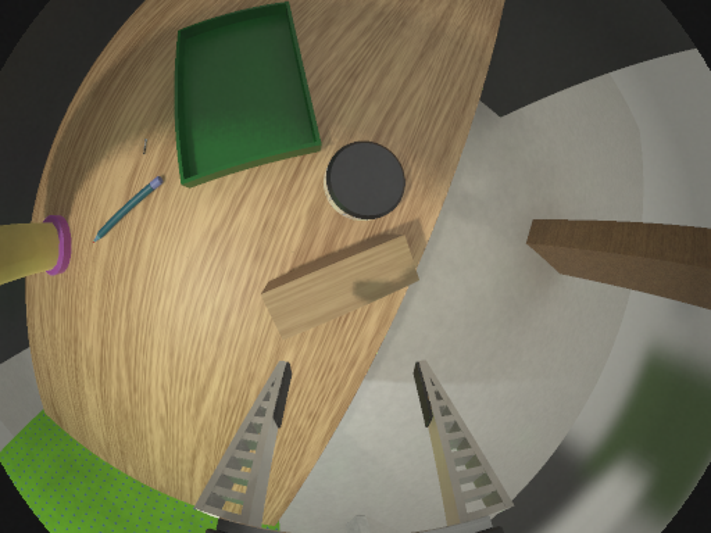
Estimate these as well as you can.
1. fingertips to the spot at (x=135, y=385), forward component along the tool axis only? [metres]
Looks like 0.053 m.
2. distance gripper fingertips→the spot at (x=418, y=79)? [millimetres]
Approximately 356 mm.
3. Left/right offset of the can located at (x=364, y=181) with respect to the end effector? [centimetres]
From here, 1.3 cm right.
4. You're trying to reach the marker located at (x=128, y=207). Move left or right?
That's left.
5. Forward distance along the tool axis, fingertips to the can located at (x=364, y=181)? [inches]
Approx. 6.4 in.
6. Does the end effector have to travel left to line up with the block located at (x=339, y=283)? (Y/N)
Y.
